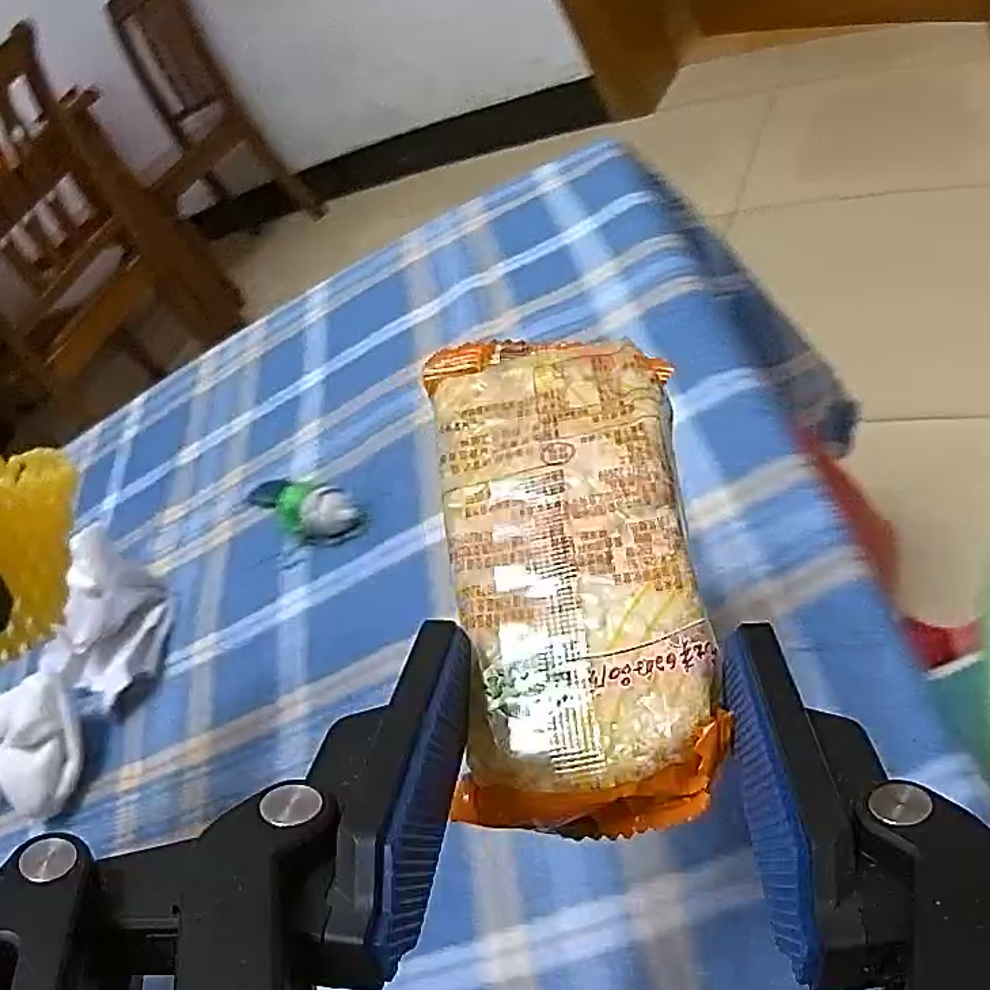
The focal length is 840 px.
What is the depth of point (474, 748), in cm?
11.4
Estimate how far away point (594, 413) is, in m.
0.146
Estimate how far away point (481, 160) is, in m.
2.042
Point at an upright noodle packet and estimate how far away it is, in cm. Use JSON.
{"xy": [571, 560], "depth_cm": 12.6}
